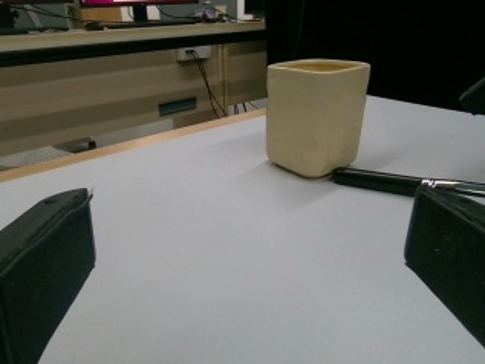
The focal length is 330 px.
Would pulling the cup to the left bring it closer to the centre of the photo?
yes
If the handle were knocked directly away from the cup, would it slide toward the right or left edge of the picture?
right
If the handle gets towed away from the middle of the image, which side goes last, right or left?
left
